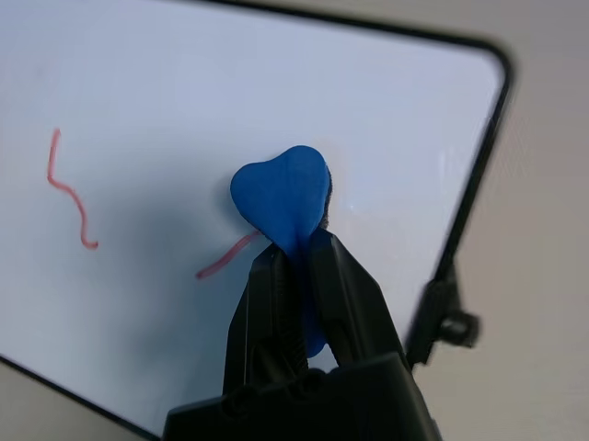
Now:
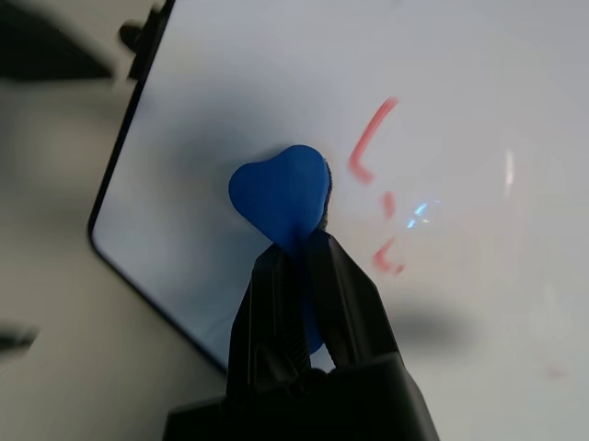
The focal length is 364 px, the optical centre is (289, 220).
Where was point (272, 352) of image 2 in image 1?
on the gripper
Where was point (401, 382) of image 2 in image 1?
on the gripper
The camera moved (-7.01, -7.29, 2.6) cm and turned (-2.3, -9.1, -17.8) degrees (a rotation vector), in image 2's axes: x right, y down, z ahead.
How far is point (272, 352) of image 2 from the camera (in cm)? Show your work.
Match in image 1: it moves with the camera, so can't triangulate
Depth by eye ~ 8.8 cm
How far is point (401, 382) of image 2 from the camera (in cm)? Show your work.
Match in image 1: it moves with the camera, so can't triangulate
Depth by eye ~ 6.3 cm
